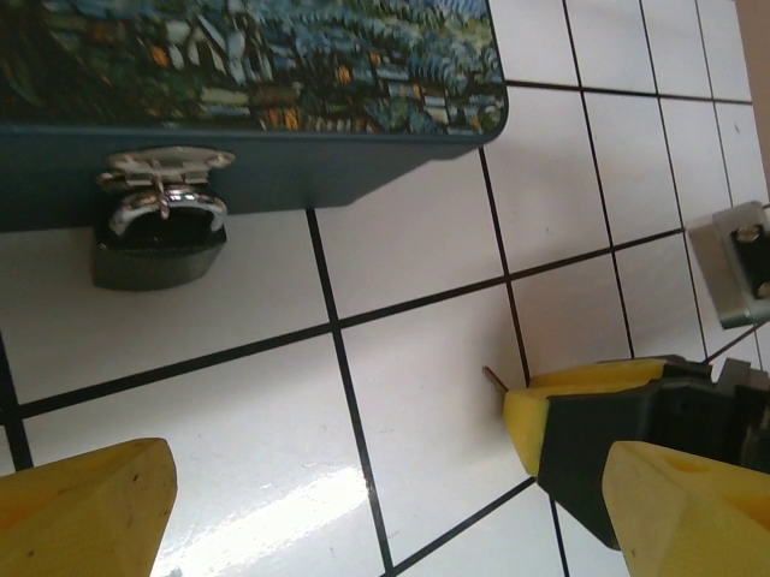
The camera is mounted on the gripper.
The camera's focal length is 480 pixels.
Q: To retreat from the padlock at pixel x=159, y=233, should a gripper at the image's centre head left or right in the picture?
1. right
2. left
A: 1
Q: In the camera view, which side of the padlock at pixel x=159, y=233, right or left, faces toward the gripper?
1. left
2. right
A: 2
